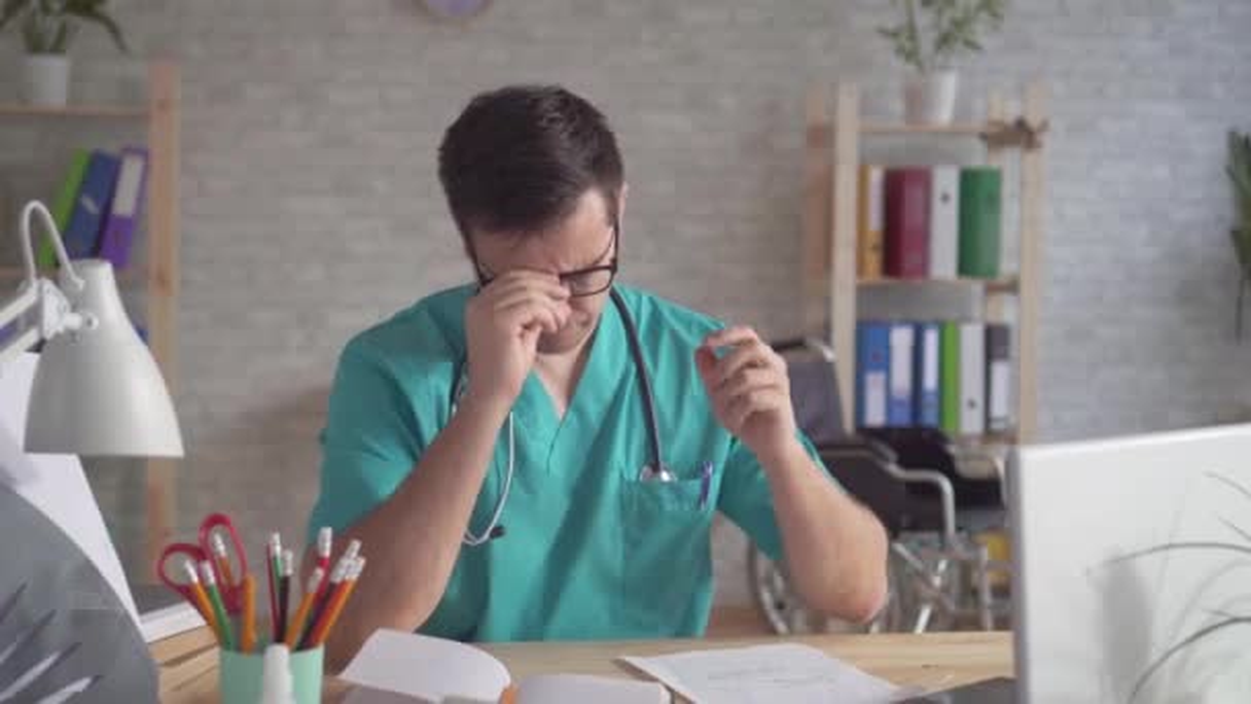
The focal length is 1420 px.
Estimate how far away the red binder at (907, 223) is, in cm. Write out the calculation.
Edges: (907, 167), (906, 278)
Real span across the line of sight ≈ 29.5 cm
Apparent span = √((907 - 906)² + (278 - 167)²) = 111 px
Distance = focal length × real span / apparent span = 1420 × 29.5 / 111 = 377.4 cm
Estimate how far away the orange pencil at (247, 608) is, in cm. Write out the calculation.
Edges: (251, 573), (247, 653)
Real span across the line of sight ≈ 5.8 cm
Apparent span = √((251 - 247)² + (653 - 573)²) = 80 px
Distance = focal length × real span / apparent span = 1420 × 5.8 / 80 = 103.0 cm
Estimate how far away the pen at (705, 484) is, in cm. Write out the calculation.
Edges: (708, 462), (704, 504)
Real span across the line of sight ≈ 4.9 cm
Apparent span = √((708 - 704)² + (504 - 462)²) = 42 px
Distance = focal length × real span / apparent span = 1420 × 4.9 / 42 = 165.7 cm
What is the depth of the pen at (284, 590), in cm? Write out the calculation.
Edges: (289, 549), (278, 642)
Real span across the line of sight ≈ 6.9 cm
Apparent span = √((289 - 278)² + (642 - 549)²) = 94 px
Distance = focal length × real span / apparent span = 1420 × 6.9 / 94 = 104.2 cm
